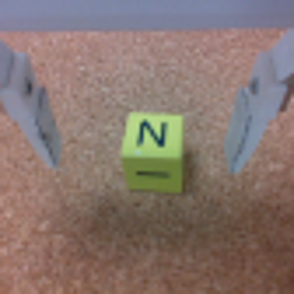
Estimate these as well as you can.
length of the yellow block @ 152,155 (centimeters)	4.8
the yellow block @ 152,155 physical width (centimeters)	3.2
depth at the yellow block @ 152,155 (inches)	8.2
